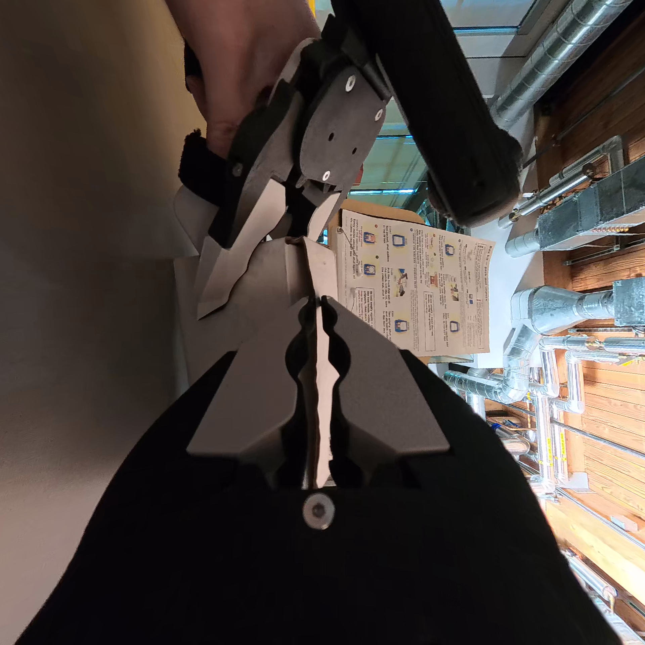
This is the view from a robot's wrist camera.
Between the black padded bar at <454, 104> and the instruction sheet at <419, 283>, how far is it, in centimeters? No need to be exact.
50 centimeters
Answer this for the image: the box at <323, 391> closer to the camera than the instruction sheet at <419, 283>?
yes
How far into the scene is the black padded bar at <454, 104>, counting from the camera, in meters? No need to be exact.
0.10 meters
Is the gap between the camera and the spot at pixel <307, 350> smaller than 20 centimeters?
yes
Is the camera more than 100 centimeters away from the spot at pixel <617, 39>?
yes
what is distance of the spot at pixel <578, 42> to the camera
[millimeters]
2019 millimeters
